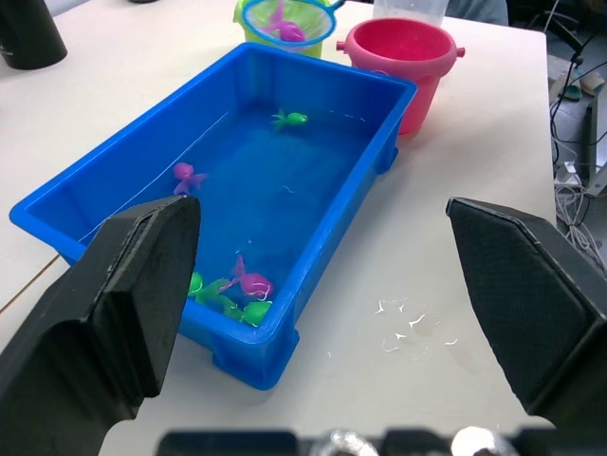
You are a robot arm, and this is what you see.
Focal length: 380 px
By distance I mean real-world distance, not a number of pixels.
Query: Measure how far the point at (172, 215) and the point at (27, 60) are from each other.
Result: 61.4 cm
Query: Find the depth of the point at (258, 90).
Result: 42.9 cm
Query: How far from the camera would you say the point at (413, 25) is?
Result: 43.2 cm
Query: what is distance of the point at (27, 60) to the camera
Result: 52.6 cm
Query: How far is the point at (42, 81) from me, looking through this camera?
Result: 51.4 cm
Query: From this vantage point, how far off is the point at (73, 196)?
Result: 26.7 cm
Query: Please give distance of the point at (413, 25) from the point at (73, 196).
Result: 39.4 cm
